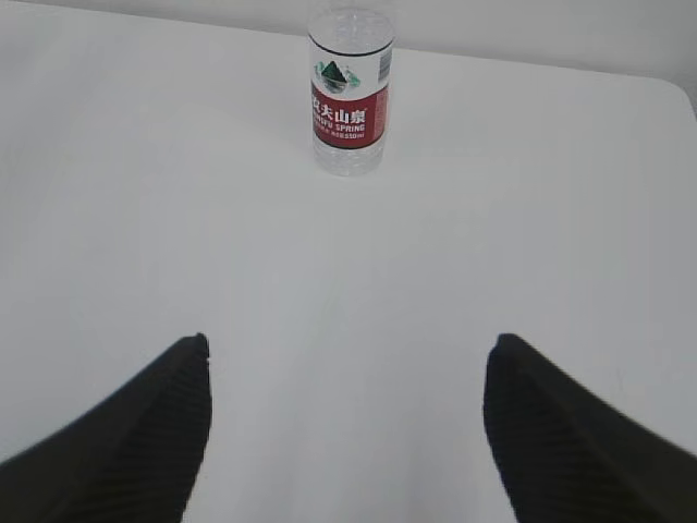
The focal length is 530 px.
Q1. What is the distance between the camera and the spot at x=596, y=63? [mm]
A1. 596 mm

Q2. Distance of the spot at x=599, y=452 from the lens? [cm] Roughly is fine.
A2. 7 cm

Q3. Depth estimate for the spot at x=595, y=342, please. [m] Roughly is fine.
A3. 0.38 m

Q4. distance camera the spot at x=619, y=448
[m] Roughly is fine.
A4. 0.08 m

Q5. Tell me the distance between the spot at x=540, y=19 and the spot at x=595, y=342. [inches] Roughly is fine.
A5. 14 in

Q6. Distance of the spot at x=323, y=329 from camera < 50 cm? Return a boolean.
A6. true

